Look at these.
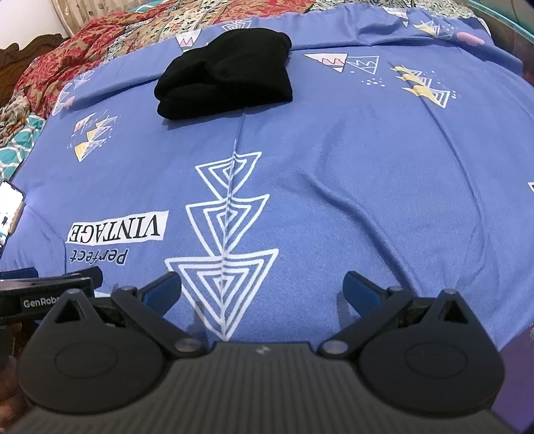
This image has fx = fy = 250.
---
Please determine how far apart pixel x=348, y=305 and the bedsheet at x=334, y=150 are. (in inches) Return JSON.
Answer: {"result_in": 6.2}
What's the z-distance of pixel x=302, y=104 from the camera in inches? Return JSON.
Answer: {"result_in": 12.5}
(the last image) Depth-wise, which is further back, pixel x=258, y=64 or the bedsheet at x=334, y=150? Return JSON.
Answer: {"result": "pixel x=258, y=64"}
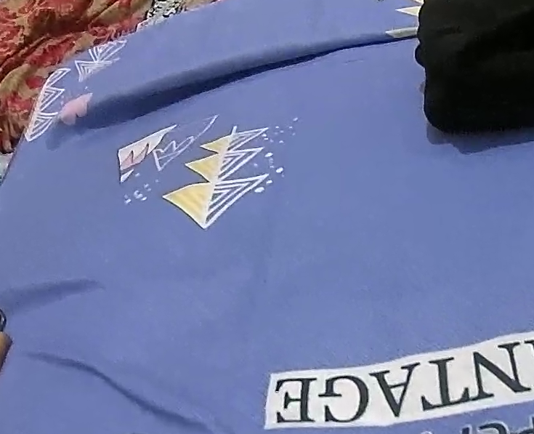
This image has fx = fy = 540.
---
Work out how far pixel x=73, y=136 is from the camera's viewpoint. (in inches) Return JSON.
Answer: {"result_in": 30.6}
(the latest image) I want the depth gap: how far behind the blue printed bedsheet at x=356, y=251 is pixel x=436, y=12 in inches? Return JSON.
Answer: {"result_in": 2.8}
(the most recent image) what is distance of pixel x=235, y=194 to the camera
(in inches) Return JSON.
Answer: {"result_in": 17.2}
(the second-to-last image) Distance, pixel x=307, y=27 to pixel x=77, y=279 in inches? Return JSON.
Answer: {"result_in": 24.5}
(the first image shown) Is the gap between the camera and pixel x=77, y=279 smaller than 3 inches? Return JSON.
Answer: {"result": false}
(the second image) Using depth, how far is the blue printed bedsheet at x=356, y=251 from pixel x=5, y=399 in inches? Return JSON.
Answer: {"result_in": 11.7}
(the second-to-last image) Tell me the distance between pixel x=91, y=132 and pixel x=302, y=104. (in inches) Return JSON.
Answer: {"result_in": 17.2}
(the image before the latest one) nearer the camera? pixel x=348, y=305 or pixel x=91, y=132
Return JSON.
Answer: {"result": "pixel x=348, y=305"}
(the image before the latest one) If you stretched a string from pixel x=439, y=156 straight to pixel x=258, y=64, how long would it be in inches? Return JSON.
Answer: {"result_in": 10.3}
